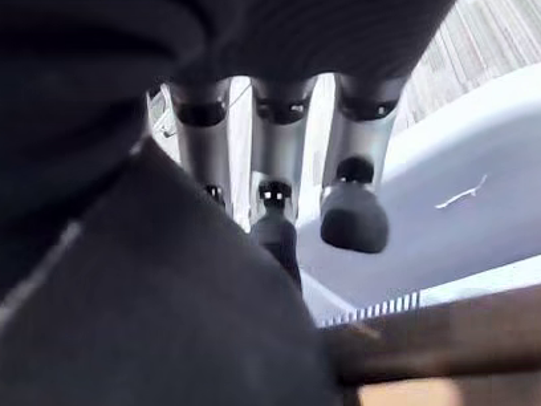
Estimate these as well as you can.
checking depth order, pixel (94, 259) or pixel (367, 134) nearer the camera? pixel (94, 259)
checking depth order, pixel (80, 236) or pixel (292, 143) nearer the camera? pixel (80, 236)
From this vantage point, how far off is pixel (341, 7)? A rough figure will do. 8 centimetres
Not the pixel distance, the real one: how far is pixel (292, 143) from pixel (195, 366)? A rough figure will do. 9 centimetres
